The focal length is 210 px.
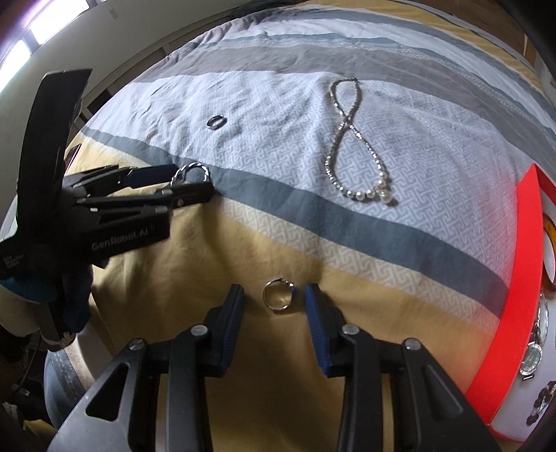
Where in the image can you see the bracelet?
(203, 169)

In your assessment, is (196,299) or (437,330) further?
(196,299)

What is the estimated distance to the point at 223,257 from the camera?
0.434 ft

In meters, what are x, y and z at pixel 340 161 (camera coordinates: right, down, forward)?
(0.046, -0.051, 0.138)

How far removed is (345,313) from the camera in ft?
0.32

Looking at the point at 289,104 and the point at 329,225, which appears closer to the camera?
the point at 329,225

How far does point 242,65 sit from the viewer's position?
274mm

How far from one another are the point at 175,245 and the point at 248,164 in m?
0.08

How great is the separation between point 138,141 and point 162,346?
26.9 cm

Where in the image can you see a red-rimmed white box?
(521, 278)

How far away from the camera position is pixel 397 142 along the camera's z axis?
5.29 inches

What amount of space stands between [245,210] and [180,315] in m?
0.08

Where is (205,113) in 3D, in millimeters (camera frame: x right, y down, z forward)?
(-82, -142, 213)

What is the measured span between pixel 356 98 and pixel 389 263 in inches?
6.39

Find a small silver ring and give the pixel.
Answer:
(266, 299)

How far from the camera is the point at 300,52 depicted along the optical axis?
0.865ft

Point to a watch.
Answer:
[531, 358]

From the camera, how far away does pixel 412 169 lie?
122 mm

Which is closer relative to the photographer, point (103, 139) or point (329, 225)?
point (329, 225)

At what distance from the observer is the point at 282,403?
84 millimetres

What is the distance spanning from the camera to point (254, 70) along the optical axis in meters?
0.25
